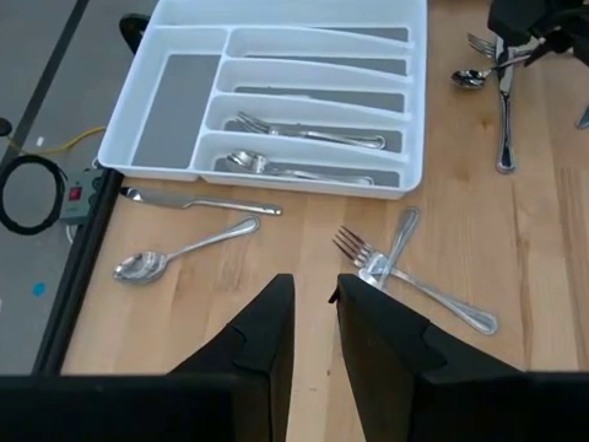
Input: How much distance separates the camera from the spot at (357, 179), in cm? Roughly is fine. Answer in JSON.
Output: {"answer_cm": 48}
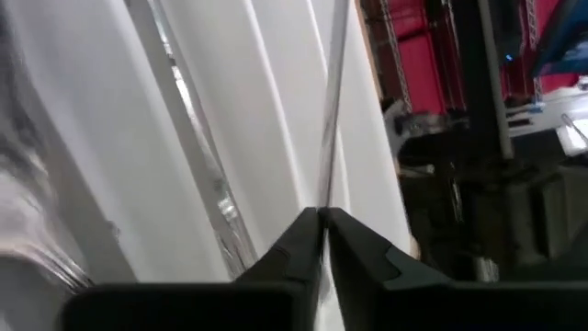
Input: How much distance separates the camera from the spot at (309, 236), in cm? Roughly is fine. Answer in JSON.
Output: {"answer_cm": 8}
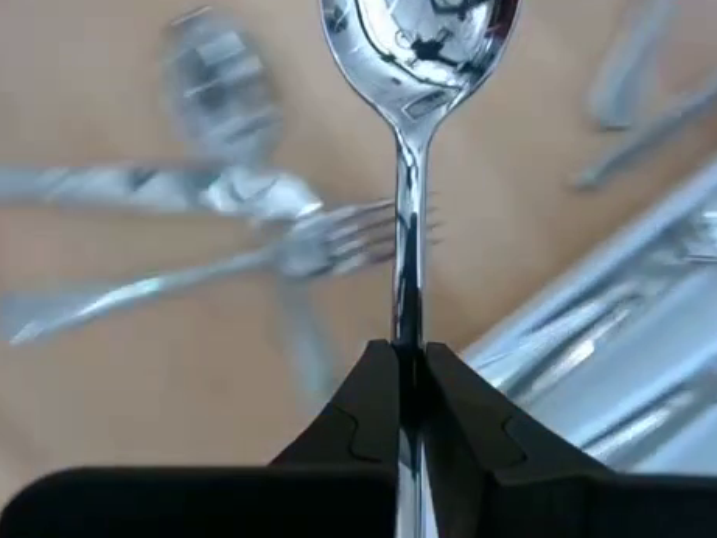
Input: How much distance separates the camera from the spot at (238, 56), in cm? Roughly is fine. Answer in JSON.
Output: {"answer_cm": 21}
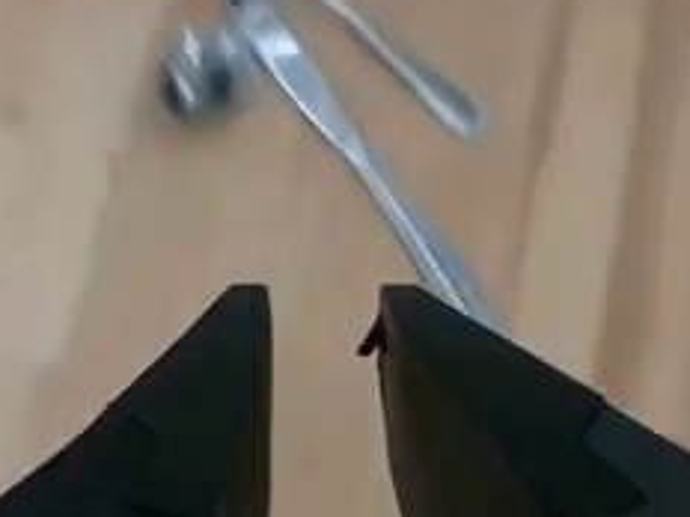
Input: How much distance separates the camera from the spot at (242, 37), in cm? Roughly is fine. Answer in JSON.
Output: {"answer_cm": 44}
